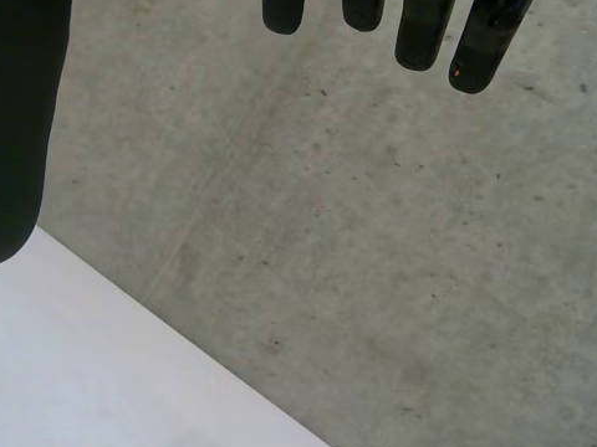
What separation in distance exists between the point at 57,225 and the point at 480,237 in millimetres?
656

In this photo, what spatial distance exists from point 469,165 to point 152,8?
540 millimetres

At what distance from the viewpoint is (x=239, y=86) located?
72.8 centimetres

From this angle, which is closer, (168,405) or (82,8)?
(168,405)

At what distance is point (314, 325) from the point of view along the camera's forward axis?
2.353 feet

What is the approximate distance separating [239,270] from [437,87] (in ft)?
1.257

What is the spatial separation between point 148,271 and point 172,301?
2.39 inches

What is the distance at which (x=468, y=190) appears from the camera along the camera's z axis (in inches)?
26.46

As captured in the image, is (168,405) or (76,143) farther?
(76,143)

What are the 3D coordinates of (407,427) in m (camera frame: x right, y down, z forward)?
(0.149, 0.281, 0.697)

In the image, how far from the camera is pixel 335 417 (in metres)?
0.714

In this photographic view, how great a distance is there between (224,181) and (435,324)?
0.363m

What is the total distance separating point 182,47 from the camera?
0.744m

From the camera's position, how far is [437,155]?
2.225 feet

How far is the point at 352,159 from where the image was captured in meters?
0.700

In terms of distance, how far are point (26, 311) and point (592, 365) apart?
27.83 inches

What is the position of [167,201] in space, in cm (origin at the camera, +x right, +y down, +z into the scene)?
(-20.5, -3.4, 75.6)

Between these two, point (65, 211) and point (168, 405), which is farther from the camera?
point (65, 211)

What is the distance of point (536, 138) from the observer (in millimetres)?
654

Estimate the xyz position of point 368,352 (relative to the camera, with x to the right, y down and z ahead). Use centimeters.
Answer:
(9.8, 18.0, 70.4)

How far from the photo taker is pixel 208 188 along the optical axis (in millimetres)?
742
